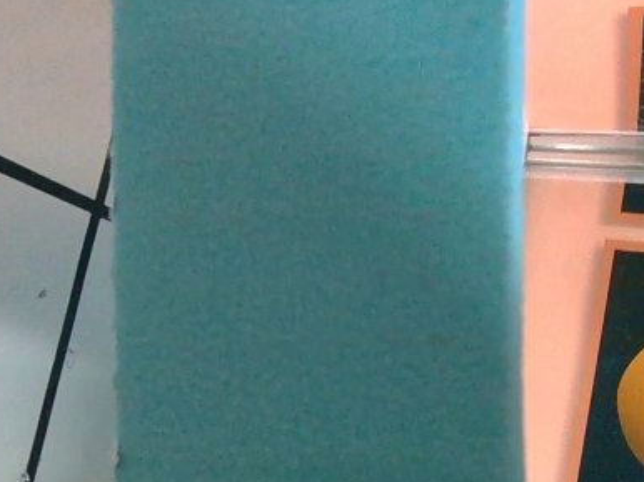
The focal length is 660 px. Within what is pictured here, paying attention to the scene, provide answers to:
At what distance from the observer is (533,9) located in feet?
1.851

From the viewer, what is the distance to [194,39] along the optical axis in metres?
0.054

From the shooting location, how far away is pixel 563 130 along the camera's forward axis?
30.14 inches

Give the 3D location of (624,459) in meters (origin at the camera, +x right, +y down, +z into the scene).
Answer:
(0.314, 0.227, 0.676)

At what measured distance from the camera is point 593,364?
2.341 ft

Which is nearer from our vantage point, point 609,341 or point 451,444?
point 451,444

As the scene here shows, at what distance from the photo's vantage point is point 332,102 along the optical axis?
0.053 meters

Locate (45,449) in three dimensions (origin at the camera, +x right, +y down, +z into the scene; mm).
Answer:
(-79, 59, 179)

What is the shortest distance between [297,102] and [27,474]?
0.163 metres

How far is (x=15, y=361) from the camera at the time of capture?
16.8 cm

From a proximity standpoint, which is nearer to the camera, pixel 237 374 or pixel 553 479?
pixel 237 374

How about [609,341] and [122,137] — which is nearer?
[122,137]

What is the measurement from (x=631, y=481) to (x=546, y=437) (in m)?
0.091

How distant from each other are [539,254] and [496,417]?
754mm

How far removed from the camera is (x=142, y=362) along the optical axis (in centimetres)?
5.1

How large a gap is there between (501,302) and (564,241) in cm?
75.7

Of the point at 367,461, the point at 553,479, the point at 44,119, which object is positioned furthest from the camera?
the point at 553,479

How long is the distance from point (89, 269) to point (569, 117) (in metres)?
0.652

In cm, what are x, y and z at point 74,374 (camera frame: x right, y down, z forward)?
(-7.3, 3.9, 18.7)

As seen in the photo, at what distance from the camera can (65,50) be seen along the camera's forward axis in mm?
176

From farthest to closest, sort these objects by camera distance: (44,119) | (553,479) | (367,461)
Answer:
(553,479), (44,119), (367,461)

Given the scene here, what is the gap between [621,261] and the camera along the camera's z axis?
735 mm

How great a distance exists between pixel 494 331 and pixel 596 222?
76.4 centimetres
